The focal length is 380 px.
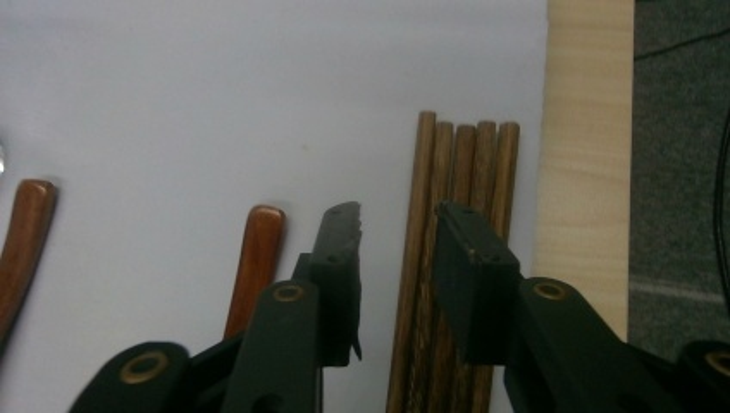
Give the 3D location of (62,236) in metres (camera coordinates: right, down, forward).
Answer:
(-0.134, 0.013, 0.165)

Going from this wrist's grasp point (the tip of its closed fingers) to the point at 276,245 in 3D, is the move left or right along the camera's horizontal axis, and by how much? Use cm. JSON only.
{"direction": "left", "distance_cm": 4.3}

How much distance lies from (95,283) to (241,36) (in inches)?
5.01

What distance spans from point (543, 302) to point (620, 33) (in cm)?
16.4

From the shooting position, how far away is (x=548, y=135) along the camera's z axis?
0.536 feet

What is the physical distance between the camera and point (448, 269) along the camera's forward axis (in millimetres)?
88

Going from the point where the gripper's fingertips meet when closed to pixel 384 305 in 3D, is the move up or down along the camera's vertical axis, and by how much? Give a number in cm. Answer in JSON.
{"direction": "down", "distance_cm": 3.0}

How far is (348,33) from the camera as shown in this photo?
0.553ft

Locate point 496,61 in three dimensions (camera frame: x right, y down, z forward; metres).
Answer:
(0.055, -0.061, 0.157)

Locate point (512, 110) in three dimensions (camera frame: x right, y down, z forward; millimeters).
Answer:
(60, -39, 151)

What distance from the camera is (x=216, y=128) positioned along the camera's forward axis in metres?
0.17

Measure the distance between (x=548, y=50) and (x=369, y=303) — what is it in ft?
0.46

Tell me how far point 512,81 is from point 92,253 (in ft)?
0.63

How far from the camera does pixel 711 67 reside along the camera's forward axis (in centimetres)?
83.7

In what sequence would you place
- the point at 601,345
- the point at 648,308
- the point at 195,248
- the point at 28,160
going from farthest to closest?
the point at 648,308
the point at 28,160
the point at 195,248
the point at 601,345

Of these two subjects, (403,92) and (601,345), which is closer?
(601,345)

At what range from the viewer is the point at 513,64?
15.5 centimetres

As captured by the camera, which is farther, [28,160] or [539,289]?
[28,160]

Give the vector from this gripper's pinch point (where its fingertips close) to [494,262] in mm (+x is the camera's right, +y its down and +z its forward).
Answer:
(16, 4, -41)

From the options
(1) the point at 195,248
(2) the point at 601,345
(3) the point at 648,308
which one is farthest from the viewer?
(3) the point at 648,308

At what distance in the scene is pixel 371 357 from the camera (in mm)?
137

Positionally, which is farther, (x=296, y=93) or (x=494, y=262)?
(x=296, y=93)

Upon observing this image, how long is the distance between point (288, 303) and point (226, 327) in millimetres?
88

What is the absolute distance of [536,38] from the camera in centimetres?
15.7

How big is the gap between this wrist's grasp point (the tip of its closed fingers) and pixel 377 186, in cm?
4.2

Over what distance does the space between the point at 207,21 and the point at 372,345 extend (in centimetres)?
16.7

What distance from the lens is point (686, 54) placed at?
85.1 centimetres
